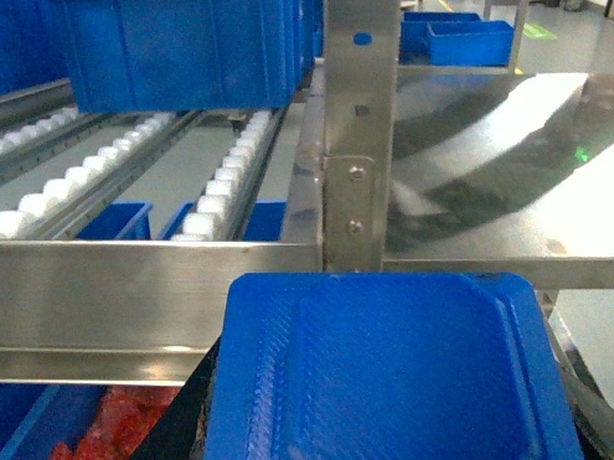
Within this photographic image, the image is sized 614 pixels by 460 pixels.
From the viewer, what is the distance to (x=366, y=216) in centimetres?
38.8

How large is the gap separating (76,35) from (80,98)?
9.0cm

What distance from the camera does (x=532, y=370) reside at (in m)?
0.065

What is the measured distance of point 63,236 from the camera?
1.350ft

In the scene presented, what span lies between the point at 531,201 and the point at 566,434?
550 millimetres

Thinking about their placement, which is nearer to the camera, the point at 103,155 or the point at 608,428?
the point at 608,428

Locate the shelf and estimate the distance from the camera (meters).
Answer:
(97, 287), 0.290 meters

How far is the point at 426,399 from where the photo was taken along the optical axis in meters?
0.063

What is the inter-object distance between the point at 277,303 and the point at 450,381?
25 millimetres

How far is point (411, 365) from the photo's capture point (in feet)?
0.215

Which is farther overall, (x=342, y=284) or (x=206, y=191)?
(x=206, y=191)

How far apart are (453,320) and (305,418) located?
0.024m

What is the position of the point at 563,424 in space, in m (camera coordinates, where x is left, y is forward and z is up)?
(-0.032, 0.062, -0.024)

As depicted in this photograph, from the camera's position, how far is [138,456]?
66 millimetres

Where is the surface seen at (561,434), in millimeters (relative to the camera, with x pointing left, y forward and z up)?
(-31, 61, -25)

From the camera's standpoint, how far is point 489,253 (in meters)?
0.476

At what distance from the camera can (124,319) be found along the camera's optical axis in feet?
0.983

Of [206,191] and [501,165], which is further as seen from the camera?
[501,165]
